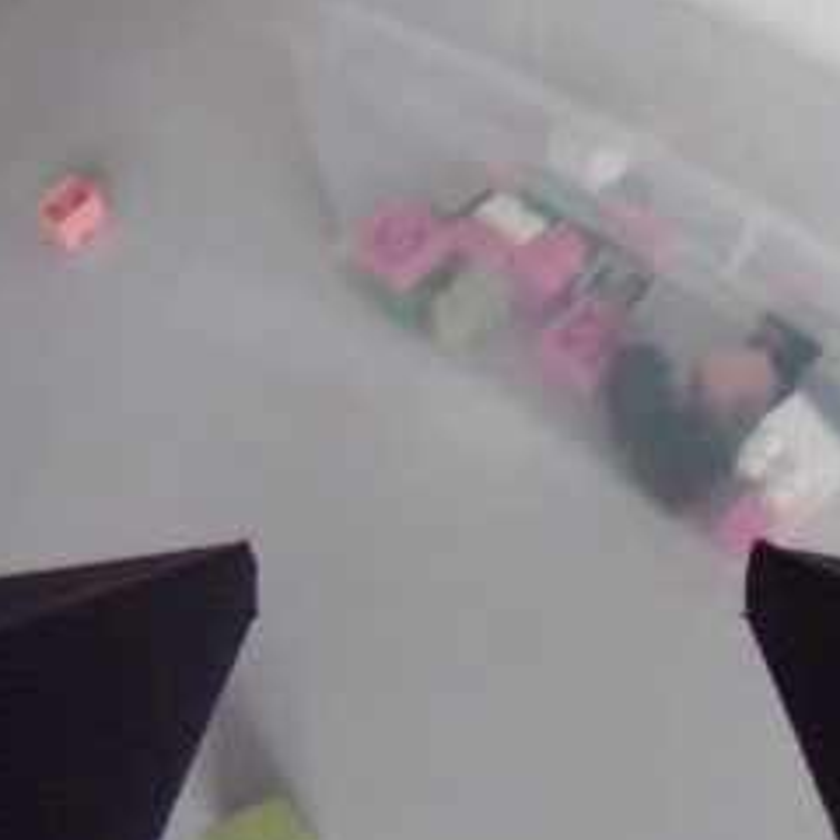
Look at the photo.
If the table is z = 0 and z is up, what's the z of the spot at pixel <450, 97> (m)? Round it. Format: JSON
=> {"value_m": 0.17}
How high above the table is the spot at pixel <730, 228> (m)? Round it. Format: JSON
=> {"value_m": 0.18}
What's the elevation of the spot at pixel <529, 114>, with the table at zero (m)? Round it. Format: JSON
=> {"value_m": 0.17}
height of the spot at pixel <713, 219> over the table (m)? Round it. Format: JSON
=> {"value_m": 0.17}
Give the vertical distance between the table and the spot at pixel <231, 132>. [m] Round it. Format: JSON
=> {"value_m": 0.00}
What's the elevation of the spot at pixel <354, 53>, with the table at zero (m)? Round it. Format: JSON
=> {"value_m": 0.17}
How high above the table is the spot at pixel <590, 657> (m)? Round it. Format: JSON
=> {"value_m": 0.00}
